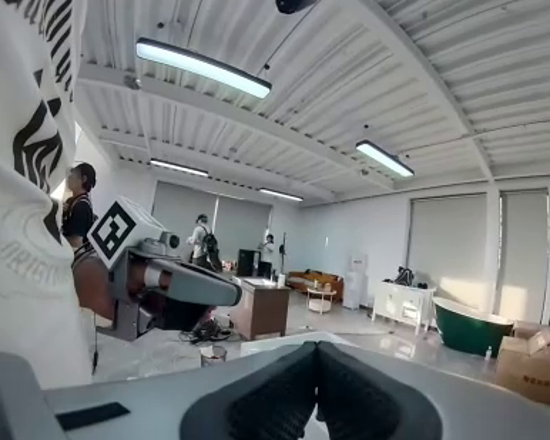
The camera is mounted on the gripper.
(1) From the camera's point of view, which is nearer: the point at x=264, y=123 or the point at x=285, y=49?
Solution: The point at x=285, y=49, it seems.
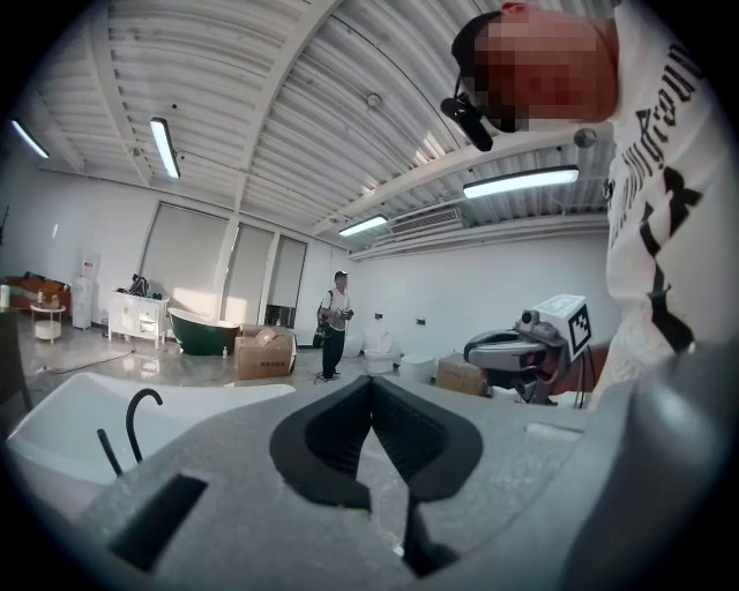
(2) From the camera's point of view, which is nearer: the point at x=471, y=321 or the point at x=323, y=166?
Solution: The point at x=323, y=166, it seems.
